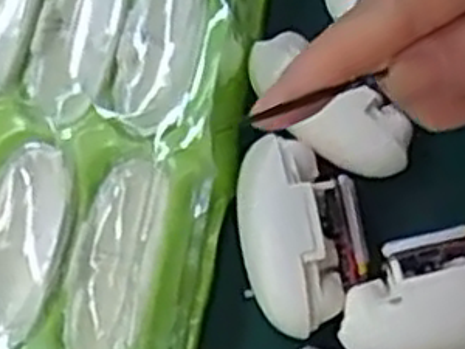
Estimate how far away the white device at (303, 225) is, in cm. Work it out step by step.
Opposite edges: (268, 135), (310, 336)
Physical span ≈ 6.8 cm
Span in pixels = sqrt((310 - 268)^2 + (336 - 135)^2) = 205 px
Focal length ≈ 950 px
Distance = focal length * physical span / span in pixels = 950 * 6.8 / 205 = 31.5 cm
